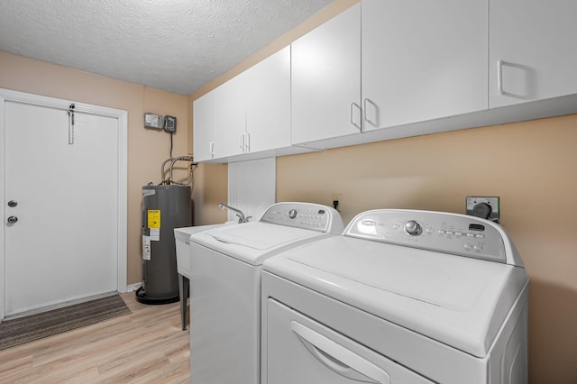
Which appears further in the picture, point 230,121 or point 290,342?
point 230,121

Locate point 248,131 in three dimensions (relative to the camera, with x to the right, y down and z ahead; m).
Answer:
(-0.29, -0.44, 1.83)

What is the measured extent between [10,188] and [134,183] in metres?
1.01

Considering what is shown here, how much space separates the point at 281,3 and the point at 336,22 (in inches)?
25.5

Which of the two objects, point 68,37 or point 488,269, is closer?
point 488,269

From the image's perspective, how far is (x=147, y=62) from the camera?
2449mm

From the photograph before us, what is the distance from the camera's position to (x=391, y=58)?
3.47ft

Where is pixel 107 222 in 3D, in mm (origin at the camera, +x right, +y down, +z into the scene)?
(-2065, 345, 2902)

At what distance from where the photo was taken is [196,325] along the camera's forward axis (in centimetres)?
144

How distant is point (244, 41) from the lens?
6.98 feet

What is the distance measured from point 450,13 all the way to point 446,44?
0.11 metres

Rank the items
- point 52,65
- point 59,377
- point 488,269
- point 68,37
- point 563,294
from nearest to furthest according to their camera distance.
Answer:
1. point 488,269
2. point 563,294
3. point 59,377
4. point 68,37
5. point 52,65

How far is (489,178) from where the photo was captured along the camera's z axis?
3.60 feet

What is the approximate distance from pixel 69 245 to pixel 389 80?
334 cm

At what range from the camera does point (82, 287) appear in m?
2.76

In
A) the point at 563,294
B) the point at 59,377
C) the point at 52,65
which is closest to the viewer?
the point at 563,294

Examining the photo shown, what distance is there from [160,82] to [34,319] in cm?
267

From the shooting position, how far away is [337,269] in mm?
834

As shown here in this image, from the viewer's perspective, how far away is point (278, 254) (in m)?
1.05

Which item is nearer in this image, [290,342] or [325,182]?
[290,342]

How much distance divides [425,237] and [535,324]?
1.72 ft

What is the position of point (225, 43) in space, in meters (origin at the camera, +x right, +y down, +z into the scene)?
(-0.53, -1.26, 2.15)

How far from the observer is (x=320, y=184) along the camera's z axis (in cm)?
178
